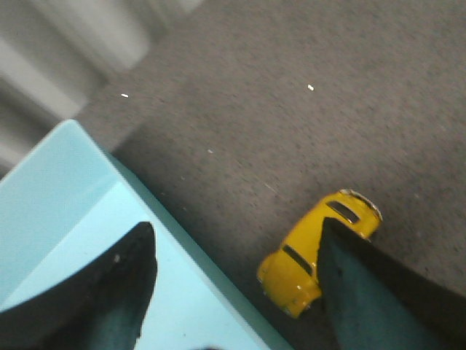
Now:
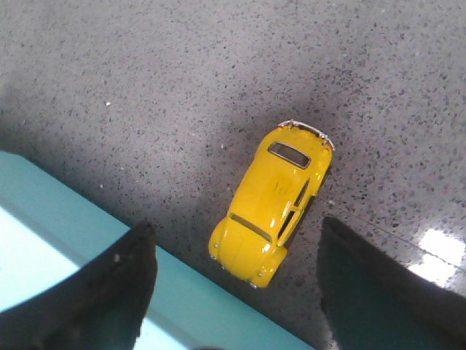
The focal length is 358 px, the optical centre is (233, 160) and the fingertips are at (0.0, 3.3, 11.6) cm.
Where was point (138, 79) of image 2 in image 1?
[237, 138]
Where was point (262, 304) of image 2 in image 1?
[289, 334]
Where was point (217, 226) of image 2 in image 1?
[269, 256]
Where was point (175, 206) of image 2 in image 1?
[238, 237]
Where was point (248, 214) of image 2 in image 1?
[299, 248]
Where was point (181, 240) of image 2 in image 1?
[235, 265]
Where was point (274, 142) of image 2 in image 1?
[333, 200]
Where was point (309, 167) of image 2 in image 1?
[357, 225]
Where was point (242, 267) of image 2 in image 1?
[281, 293]
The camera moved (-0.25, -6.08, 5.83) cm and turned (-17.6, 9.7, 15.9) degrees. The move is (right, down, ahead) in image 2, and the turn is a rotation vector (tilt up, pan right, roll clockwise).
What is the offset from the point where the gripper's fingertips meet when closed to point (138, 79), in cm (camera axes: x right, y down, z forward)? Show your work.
Same point in image 1: (237, 138)
Lens distortion: small
Corrected for the turn = (237, 138) rotated by (17.6, -9.7, -15.9) degrees = (151, 30)
Disparity in y = 30 - 79 = -49 px
Pixels from centre = 30 - 160 = -130 px
Depth = (focal length * move down - pixels from centre * move ahead) / disparity = (358 * (-6.08) - (-130) * 5.83) / (-49) = (-2176.64 - (-757.9)) / (-49) = -1418.74 / (-49) = 29.0 cm
Right of the camera = (x - centre x) * depth / focal length = (138 - 233) * 29.0 / 358 = -7.7 cm
Down from the camera = (y - centre y) * depth / focal length = (79 - 160) * 29.0 / 358 = -6.6 cm
Offset = (right, down, depth) - fingertips = (-7.7, -6.6, 29.0) - (0.0, 3.3, 11.6) = (-7.7, -9.9, 17.4) cm
If I closed now, would that point be between the fingertips? no
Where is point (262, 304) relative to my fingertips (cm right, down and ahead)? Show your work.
Same point in image 1: (289, 334)
Lens distortion: small
Corrected for the turn = (289, 334) rotated by (17.6, -9.7, -15.9) degrees = (252, 200)
Disparity in y = 200 - 304 = -104 px
Pixels from centre = 200 - 160 = 40 px
Depth = (focal length * move down - pixels from centre * move ahead) / disparity = (358 * (-6.08) - 40 * 5.83) / (-104) = (-2176.64 - 233.2) / (-104) = -2409.84 / (-104) = 23.2 cm
Right of the camera = (x - centre x) * depth / focal length = (262 - 233) * 23.2 / 358 = 1.9 cm
Down from the camera = (y - centre y) * depth / focal length = (304 - 160) * 23.2 / 358 = 9.3 cm
Offset = (right, down, depth) - fingertips = (1.9, 9.3, 23.2) - (0.0, 3.3, 11.6) = (1.9, 6.0, 11.6) cm
If I closed now, would that point be between the fingertips? no
